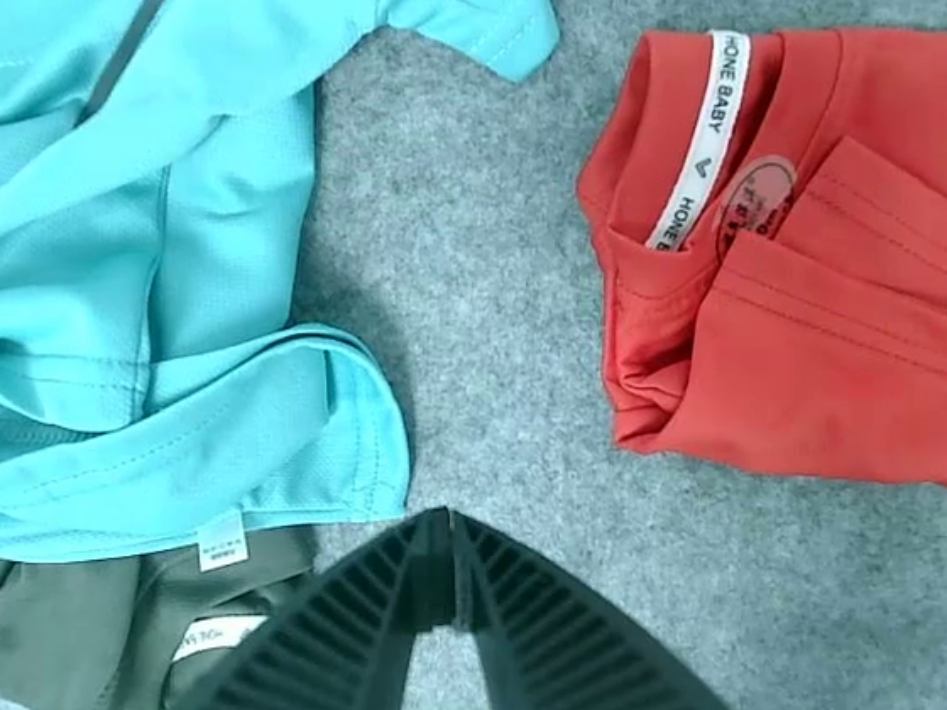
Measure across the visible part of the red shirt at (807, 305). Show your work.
True size ≈ 13.0 cm
Endpoints: (807, 31), (807, 475)
Apparent size = 475 - 31 = 444 px
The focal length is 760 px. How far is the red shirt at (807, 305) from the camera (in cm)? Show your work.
Depth = focal length * true size / apparent size = 760 * 13.0 / 444 = 22.3 cm
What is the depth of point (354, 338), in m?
0.23
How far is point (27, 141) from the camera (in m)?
0.23
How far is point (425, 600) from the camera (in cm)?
11.9
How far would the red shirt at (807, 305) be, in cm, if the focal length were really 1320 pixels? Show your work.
Depth = focal length * true size / apparent size = 1320 * 13.0 / 444 = 38.6 cm
